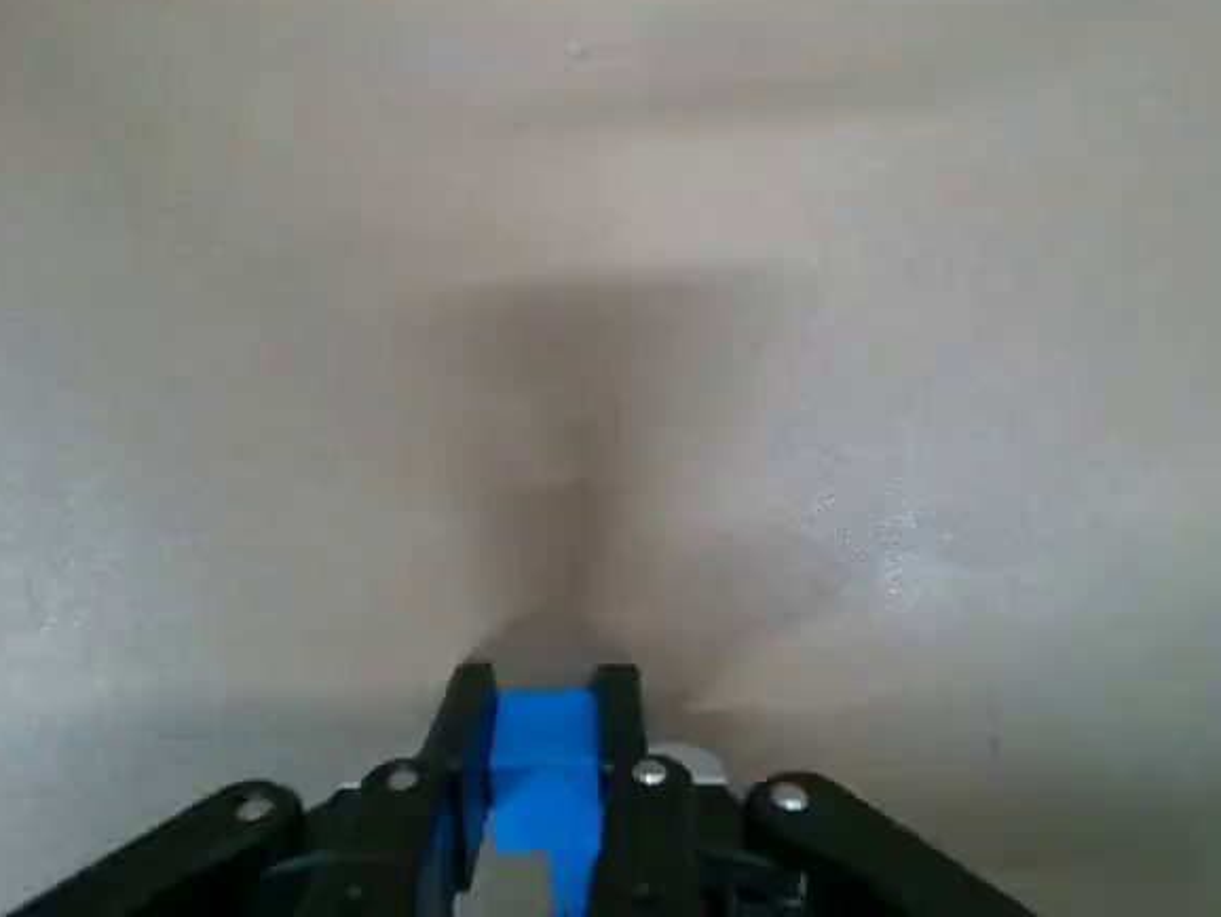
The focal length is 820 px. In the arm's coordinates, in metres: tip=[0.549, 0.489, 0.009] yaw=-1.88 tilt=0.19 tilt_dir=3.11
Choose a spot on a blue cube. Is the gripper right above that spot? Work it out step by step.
Blue cube: at (541, 784)
Where the gripper would land: (555, 700)
Error right in the picture ≈ -0.003 m
Error up in the picture ≈ 0.002 m
Picture right, in the arm's axes = (cos(yaw), sin(yaw)) = (cos(-1.88), sin(-1.88)) = (-0.304, -0.953)
Picture up, in the arm's axes = (-sin(yaw), cos(yaw)) = (0.953, -0.304)
Move = error right × picture right + error up × picture up = -0.003 × (-0.304, -0.953) + 0.002 × (0.953, -0.304) = (0.003, 0.002) m
Target = tip + move = (0.549, 0.489) + (0.003, 0.002) = (0.552, 0.491) m
Distance to move = √(0.003² + 0.002²) = 0.004 m
Lined up (within 0.02 m)? 0.004 < 0.02, so yes
